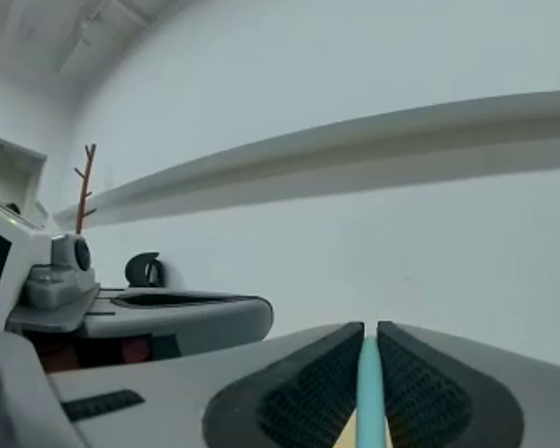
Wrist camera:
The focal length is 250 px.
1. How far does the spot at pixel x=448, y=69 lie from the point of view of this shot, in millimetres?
485 millimetres
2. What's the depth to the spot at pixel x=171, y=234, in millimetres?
1289 millimetres
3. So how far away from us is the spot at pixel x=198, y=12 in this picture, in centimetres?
137.0 centimetres
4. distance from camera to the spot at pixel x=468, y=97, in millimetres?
449 millimetres
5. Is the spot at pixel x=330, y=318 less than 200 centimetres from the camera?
yes
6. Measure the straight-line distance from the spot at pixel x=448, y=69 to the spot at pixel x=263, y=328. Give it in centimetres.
72.0 centimetres
